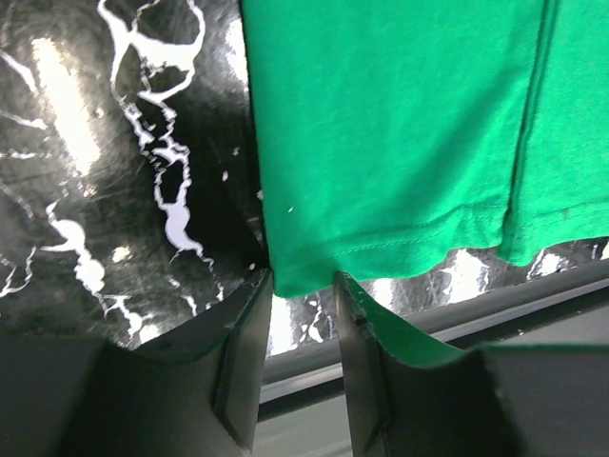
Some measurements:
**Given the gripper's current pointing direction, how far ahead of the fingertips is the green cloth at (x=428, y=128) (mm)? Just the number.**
41

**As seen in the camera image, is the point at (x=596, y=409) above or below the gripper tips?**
below

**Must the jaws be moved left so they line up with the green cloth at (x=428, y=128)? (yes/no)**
no

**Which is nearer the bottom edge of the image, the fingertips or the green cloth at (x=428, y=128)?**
the fingertips

